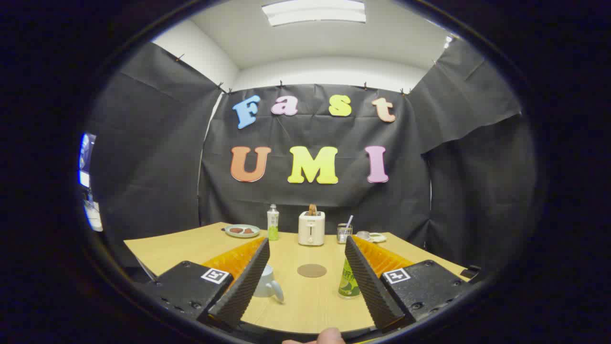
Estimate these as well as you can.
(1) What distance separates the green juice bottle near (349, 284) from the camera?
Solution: It's about 237mm away.
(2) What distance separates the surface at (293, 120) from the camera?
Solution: It's about 1118mm away.
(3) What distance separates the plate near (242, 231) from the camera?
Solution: It's about 756mm away.
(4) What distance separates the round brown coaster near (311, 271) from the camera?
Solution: It's about 406mm away.
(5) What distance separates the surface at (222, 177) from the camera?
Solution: It's about 1035mm away.
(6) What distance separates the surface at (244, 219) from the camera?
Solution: It's about 974mm away.
